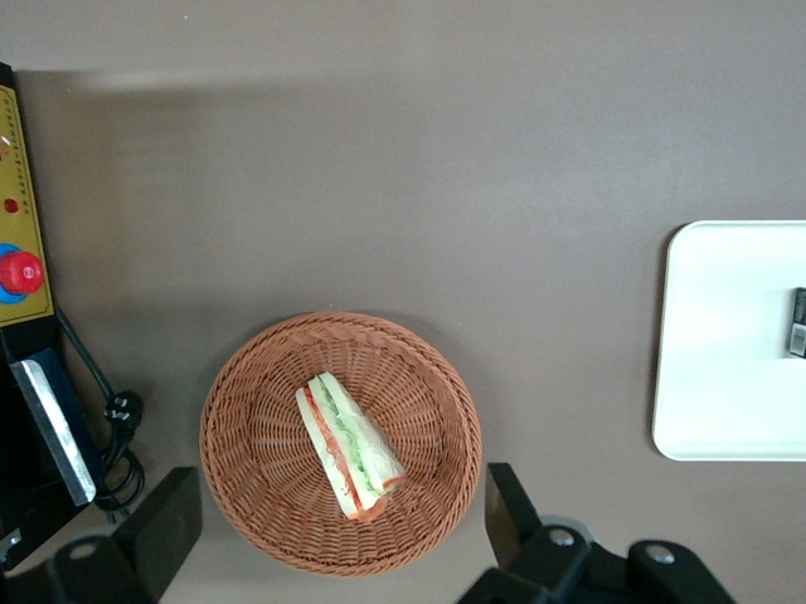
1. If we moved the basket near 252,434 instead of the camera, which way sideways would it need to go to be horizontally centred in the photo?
right
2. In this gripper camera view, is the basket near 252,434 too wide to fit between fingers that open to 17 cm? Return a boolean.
true
